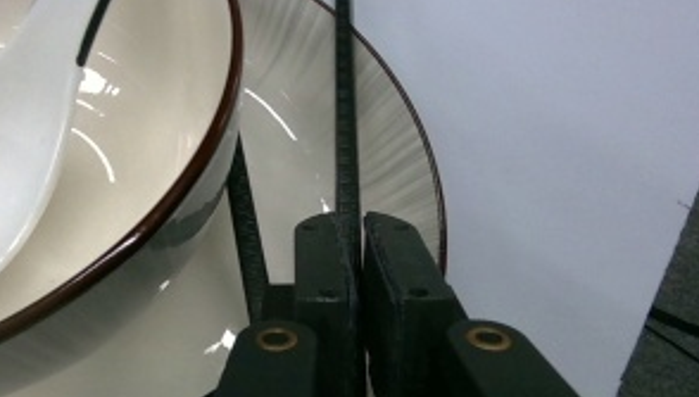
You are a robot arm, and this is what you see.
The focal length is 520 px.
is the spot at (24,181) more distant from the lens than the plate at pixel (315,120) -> No.
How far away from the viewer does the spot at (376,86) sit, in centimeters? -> 14 centimeters, roughly.
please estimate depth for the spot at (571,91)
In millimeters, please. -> The spot at (571,91) sits about 191 millimeters away.
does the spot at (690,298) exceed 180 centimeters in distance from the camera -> No.
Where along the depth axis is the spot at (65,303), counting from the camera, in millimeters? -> About 61 millimeters.
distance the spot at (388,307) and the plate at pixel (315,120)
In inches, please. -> Around 3 inches, point to point.
